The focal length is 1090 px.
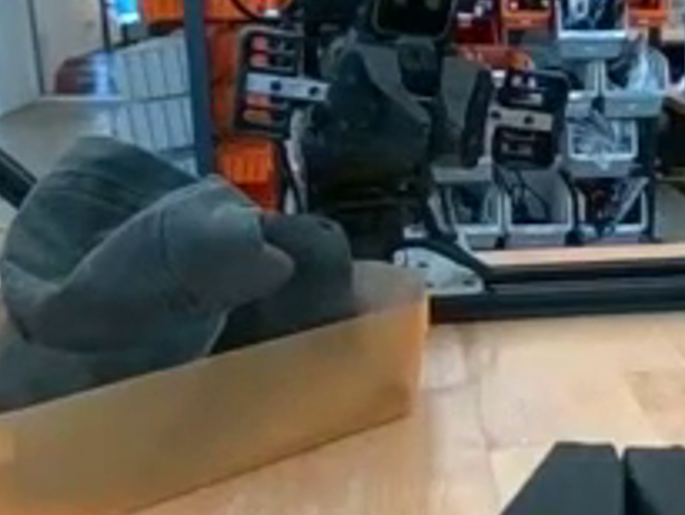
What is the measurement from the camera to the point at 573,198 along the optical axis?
2.346 metres

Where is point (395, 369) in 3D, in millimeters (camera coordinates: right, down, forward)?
(31, 60, 582)

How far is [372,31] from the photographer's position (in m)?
0.594

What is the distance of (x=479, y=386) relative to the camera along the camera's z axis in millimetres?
635

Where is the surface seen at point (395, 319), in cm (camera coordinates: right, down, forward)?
(3.0, 3.3, 56.9)

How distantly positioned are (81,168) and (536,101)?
0.243 m

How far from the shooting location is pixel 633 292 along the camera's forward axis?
2.467 feet

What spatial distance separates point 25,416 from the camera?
47.4 centimetres

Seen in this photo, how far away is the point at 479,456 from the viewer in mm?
547

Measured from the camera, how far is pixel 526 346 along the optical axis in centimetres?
69.8

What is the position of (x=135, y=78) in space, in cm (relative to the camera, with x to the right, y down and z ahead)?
(-51.8, -45.9, 291.7)

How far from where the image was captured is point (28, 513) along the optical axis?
1.598 feet

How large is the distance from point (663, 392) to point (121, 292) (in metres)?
0.304

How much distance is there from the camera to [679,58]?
92.71 inches

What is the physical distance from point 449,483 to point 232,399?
0.112m
